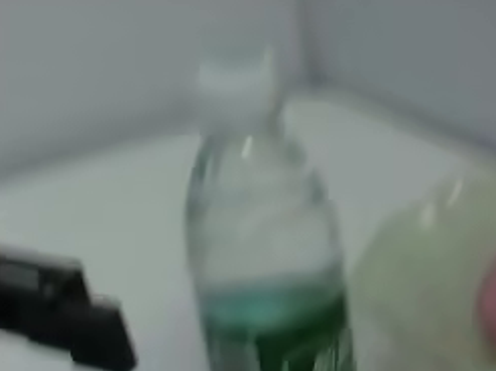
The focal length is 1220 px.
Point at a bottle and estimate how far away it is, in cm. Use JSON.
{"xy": [267, 267], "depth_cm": 46.0}
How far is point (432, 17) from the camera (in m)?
0.785
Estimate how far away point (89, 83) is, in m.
0.922
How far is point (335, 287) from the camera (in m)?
0.476
